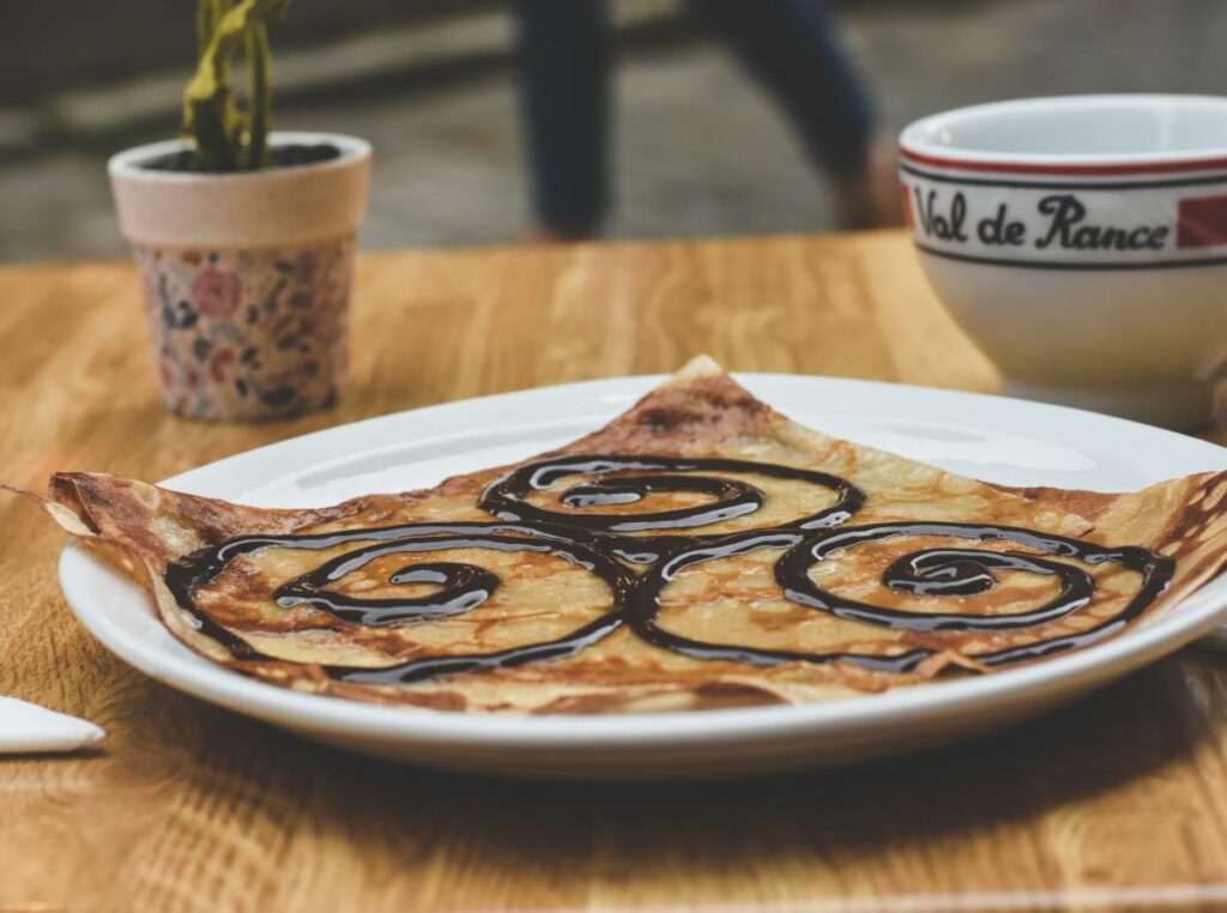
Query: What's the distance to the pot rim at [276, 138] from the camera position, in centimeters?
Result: 77.6 cm
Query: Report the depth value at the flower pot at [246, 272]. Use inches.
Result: 28.7 in
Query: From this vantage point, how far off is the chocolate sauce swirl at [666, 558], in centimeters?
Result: 56.1 cm
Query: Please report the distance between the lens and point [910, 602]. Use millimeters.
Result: 532 mm
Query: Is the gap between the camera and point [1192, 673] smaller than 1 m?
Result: yes
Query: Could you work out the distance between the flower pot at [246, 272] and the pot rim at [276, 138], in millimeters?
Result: 65 mm
